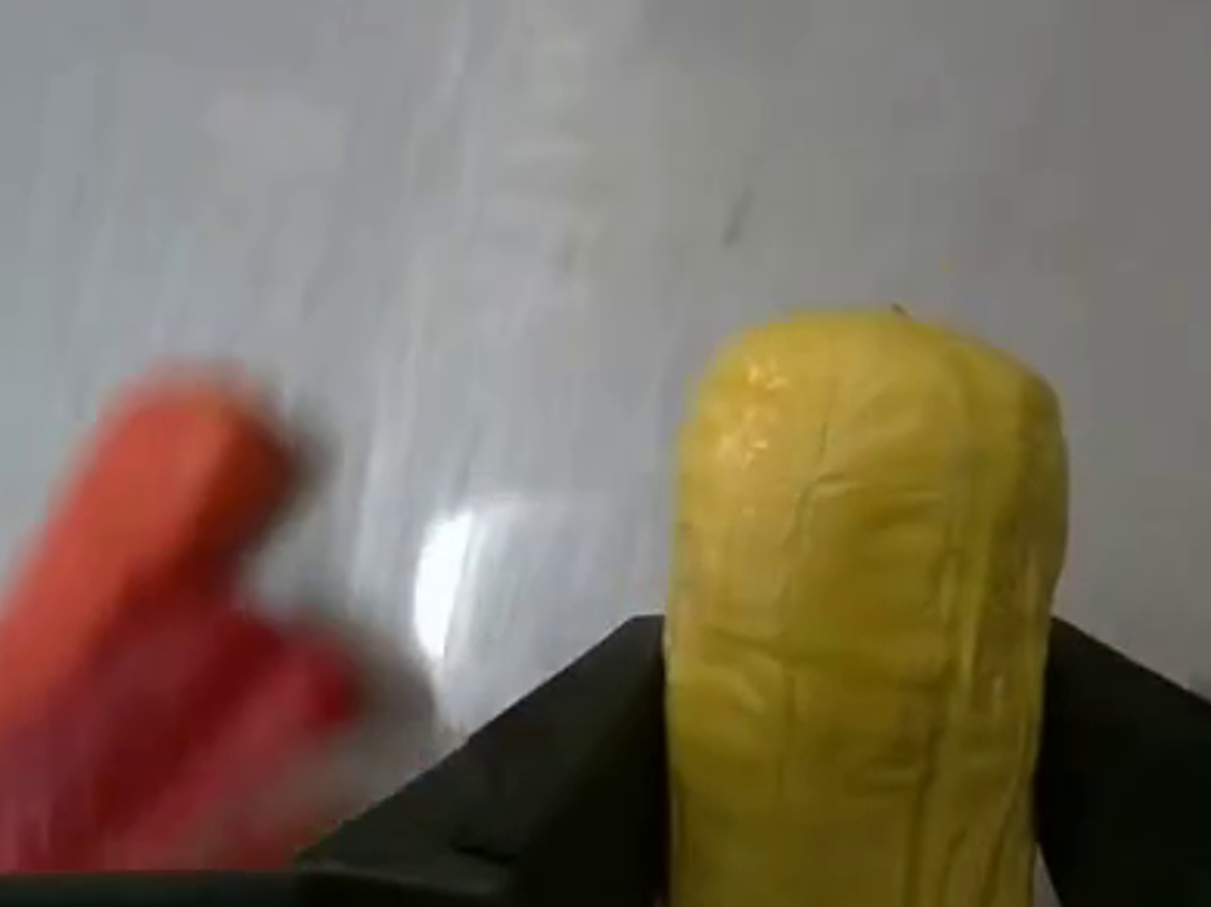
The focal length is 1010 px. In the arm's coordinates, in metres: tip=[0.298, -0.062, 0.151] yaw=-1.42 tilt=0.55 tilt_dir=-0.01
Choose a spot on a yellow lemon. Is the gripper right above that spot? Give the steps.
Yellow lemon: pixel (852, 656)
Going straight down, the gripper lands at: (845, 670)
Offset right in the picture ≈ -0.005 m
Offset up in the picture ≈ 0.000 m
Picture right, in the arm's axes = (cos(yaw), sin(yaw)) = (cos(-1.42), sin(-1.42)) = (0.150, -0.989)
Picture up, in the arm's axes = (-sin(yaw), cos(yaw)) = (0.989, 0.150)
Move = offset right · picture right + offset up · picture up = -0.005 · (0.150, -0.989) + 0.000 · (0.989, 0.150) = (-0.001, 0.005) m
Target = tip + move = (0.298, -0.062) + (-0.001, 0.005) = (0.297, -0.057) m
Length of the move = √((-0.001)² + 0.005²) = 0.005 m
Lined up (within 0.02 m)? 0.005 < 0.02, so yes
